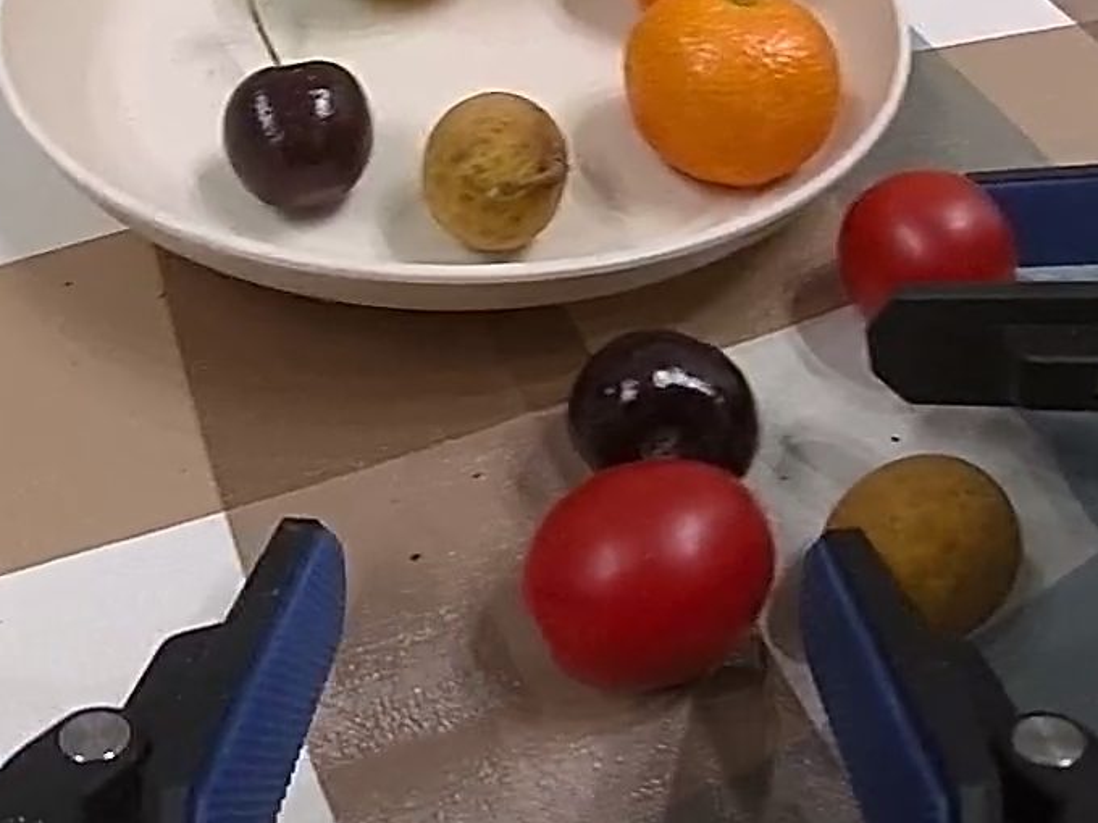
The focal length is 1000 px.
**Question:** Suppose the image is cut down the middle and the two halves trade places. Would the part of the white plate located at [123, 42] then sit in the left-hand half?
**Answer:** no

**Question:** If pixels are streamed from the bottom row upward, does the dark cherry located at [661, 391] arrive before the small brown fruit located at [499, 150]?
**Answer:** yes

